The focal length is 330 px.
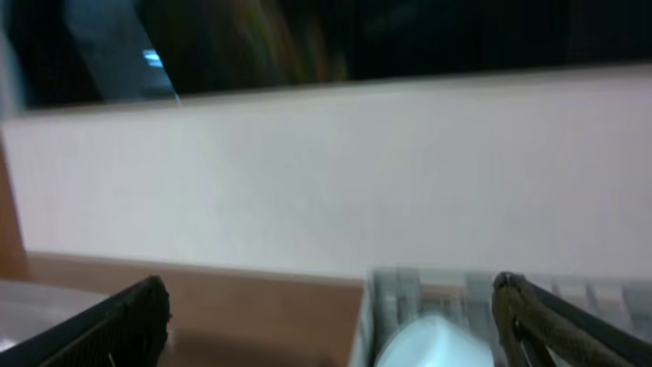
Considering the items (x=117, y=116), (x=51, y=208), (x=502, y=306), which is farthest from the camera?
(x=51, y=208)

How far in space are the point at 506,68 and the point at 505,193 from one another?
0.214m

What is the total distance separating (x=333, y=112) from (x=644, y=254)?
560mm

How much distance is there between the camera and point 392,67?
61.8cm

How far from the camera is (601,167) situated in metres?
0.523

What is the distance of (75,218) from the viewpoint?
83.4cm

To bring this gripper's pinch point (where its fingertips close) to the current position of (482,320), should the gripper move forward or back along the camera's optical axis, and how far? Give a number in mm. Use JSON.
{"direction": "forward", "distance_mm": 355}

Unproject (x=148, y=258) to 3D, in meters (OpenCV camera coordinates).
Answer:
(-0.420, 0.184, 0.790)

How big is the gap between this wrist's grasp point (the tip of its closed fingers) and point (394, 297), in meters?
0.415

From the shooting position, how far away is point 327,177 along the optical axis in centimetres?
64.3

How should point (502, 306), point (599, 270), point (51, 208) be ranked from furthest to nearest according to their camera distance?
point (51, 208), point (599, 270), point (502, 306)

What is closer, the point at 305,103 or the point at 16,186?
the point at 305,103

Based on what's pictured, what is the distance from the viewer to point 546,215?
0.553m

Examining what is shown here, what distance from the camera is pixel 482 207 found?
22.73 inches

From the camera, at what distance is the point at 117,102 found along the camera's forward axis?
801 mm

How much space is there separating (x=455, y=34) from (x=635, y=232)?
43.7 centimetres

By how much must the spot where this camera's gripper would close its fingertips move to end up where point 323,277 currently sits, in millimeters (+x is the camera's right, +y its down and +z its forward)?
(1, 161, 581)

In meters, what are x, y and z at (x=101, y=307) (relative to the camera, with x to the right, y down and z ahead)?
(-0.048, 0.027, 0.071)

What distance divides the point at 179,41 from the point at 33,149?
49.4 cm

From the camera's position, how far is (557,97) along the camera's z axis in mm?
525

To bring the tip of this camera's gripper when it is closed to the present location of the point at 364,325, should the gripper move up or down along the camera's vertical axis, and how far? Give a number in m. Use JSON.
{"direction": "down", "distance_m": 0.118}

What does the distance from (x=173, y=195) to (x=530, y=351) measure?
0.767 m

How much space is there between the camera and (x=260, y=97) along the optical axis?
664mm

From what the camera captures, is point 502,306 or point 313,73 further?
point 313,73

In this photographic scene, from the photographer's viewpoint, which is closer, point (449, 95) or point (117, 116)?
point (449, 95)

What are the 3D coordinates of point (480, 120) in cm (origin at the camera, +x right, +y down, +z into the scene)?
(26.7, -10.4, 55.9)

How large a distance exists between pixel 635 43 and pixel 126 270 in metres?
1.053
